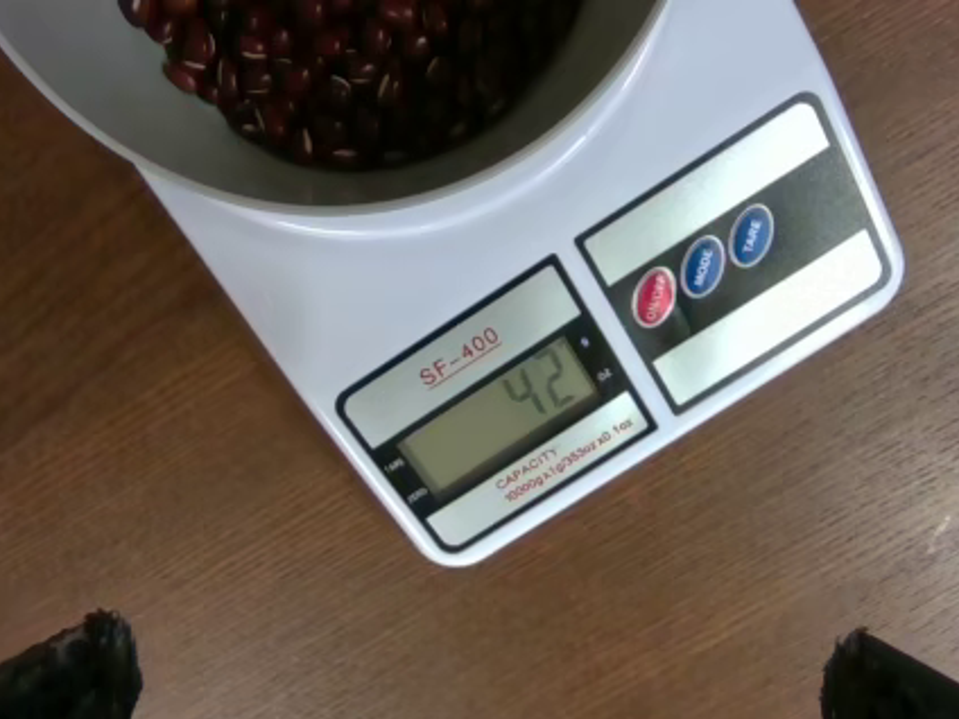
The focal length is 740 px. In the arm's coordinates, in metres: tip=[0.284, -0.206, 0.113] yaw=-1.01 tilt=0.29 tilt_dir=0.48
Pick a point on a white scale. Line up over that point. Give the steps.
White scale: at (720, 340)
Going straight down, the gripper lands at: (482, 468)
Gap right in the picture ~ 0.063 m
Gap up in the picture ~ 0.035 m
Picture right, in the arm's axes = (cos(yaw), sin(yaw)) = (cos(-1.01), sin(-1.01)) = (0.532, -0.847)
Picture up, in the arm's axes = (-sin(yaw), cos(yaw)) = (0.847, 0.532)
Move = gap right * picture right + gap up * picture up = 0.063 * (0.532, -0.847) + 0.035 * (0.847, 0.532) = (0.063, -0.035) m
Goal = tip + move = (0.284, -0.206) + (0.063, -0.035) = (0.347, -0.241) m
Length of the move = sqrt(0.063**2 + (-0.035)**2) = 0.072 m
Already lined up (within 0.02 m)? 0.072 >= 0.02, so no
